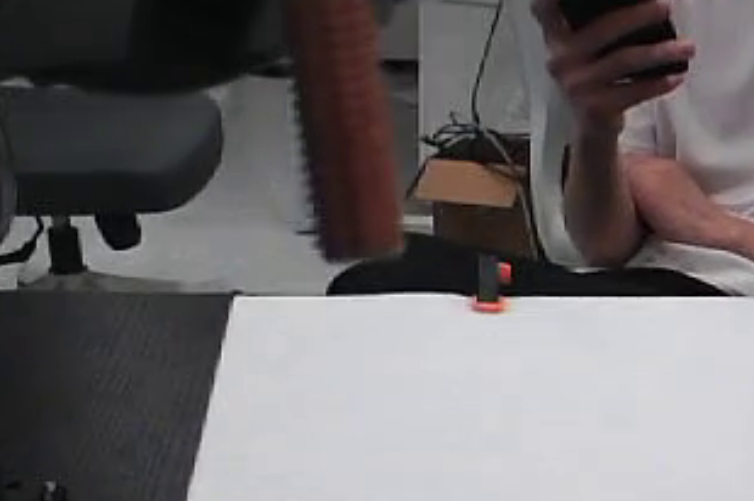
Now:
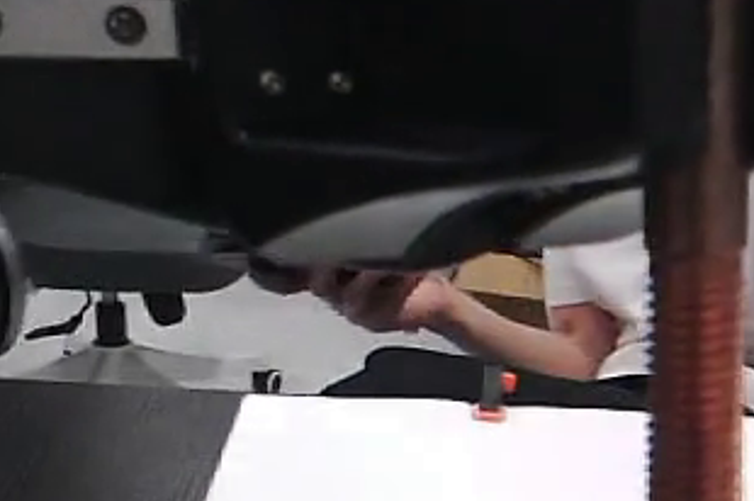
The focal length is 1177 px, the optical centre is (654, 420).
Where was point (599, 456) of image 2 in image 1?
[608, 342]
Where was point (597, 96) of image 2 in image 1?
moved
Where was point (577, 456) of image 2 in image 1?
[586, 343]
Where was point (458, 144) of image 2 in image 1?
moved
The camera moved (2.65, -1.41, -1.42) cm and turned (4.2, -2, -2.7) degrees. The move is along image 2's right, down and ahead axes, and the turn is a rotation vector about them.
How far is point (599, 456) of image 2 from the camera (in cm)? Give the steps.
In image 1: (608, 342)
Lens distortion: small
Corrected for the turn = (608, 342) rotated by (-4.2, 2, 2.7) degrees = (651, 427)
Shift in x = 651 - 599 = 52 px
Pixels from centre = 651 - 654 = -3 px
Depth = (focal length * move right - pixels from centre * move ahead) / shift = (1177 * 2.65 - (-3) * (-1.42)) / 52 = (3119.05 - 4.26) / 52 = 3114.79 / 52 = 59.9 cm
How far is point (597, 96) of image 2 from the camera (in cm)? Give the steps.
In image 1: it moved, so can't triangulate
Depth by eye ≈ 11.6 cm
